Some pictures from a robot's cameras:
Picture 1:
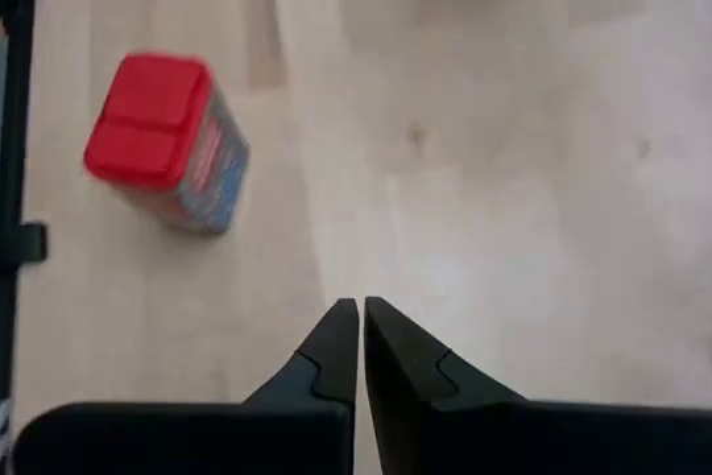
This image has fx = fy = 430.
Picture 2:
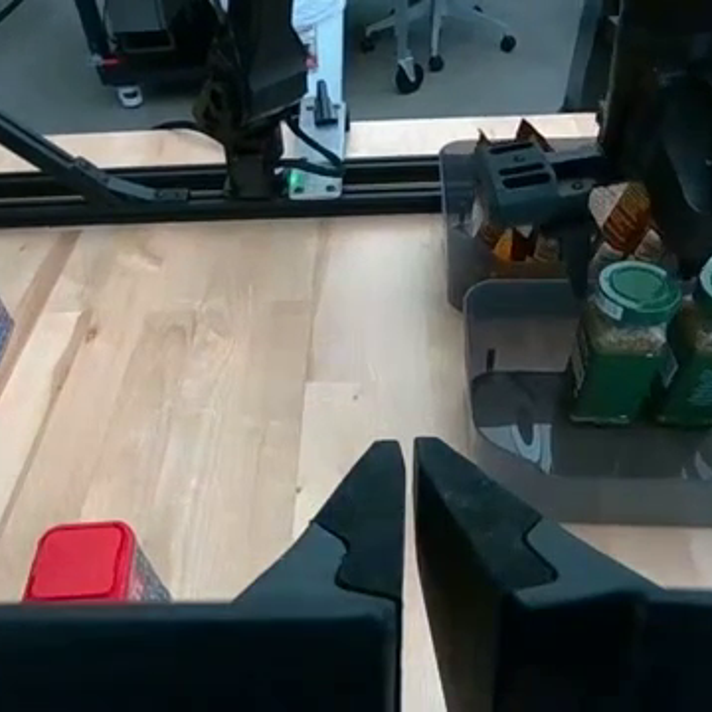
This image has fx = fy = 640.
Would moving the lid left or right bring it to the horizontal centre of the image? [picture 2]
left
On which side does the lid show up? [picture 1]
left
